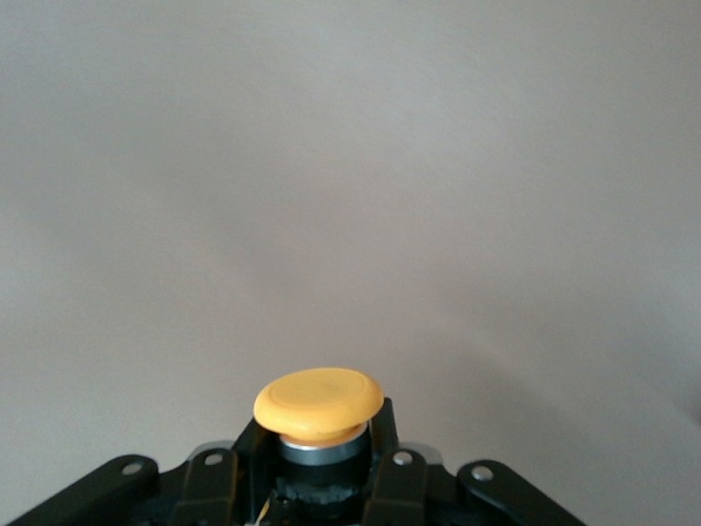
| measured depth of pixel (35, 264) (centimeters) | 46.9 |
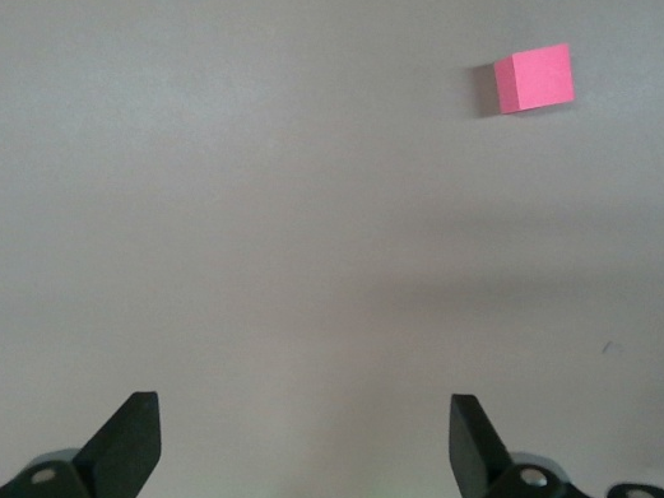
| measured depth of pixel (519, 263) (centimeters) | 61.4 |
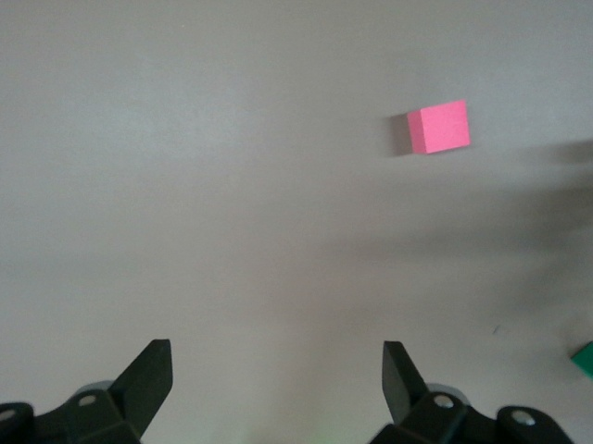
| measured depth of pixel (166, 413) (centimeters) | 63.8 |
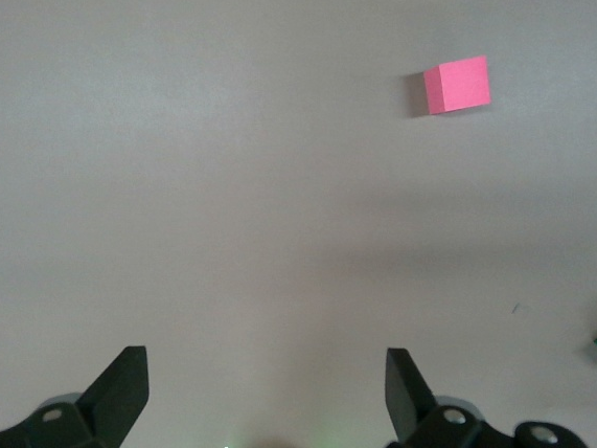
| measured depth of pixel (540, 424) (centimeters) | 10.2 |
